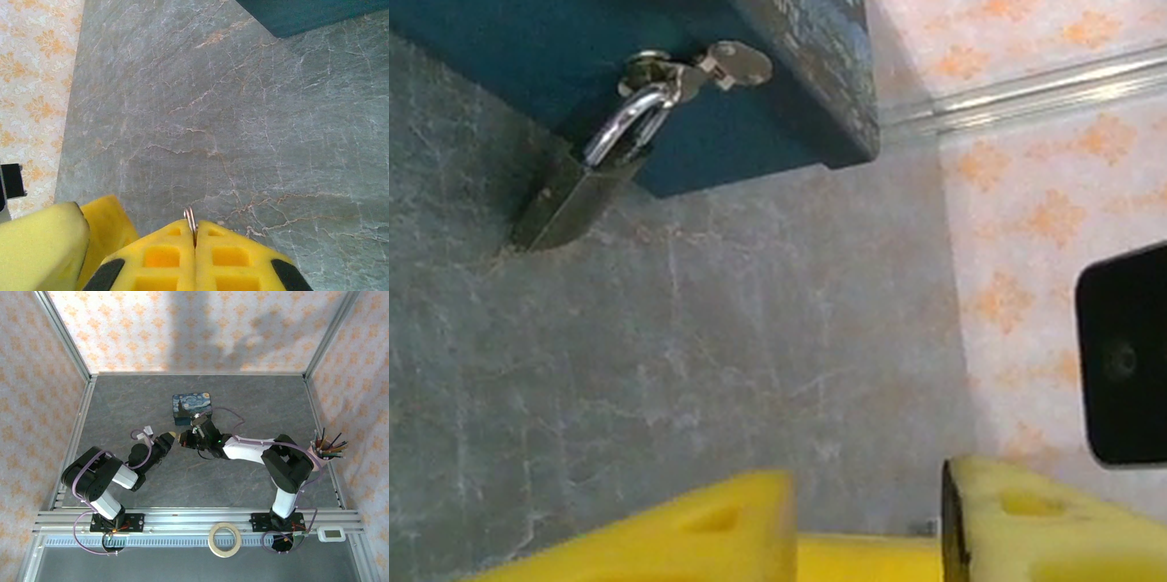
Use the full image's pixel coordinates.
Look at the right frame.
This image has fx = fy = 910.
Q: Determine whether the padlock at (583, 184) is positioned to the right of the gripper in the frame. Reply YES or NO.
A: NO.
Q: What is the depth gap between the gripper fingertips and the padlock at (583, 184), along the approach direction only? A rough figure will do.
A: 12 centimetres.
